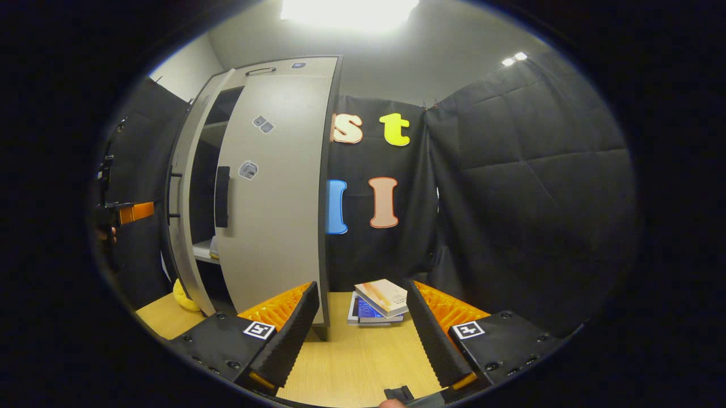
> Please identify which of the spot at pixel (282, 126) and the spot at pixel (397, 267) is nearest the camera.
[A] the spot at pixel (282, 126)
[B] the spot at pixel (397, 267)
[A] the spot at pixel (282, 126)
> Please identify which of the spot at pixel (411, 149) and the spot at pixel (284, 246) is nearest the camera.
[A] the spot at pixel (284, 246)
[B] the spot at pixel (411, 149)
[A] the spot at pixel (284, 246)
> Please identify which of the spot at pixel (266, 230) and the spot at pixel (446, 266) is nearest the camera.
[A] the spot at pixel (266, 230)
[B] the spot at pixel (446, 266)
[A] the spot at pixel (266, 230)
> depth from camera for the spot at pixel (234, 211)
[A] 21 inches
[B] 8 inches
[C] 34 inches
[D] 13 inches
[D] 13 inches
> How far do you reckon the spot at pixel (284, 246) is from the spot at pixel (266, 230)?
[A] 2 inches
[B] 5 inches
[A] 2 inches
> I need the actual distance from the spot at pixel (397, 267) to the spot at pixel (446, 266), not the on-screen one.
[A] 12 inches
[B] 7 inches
[A] 12 inches
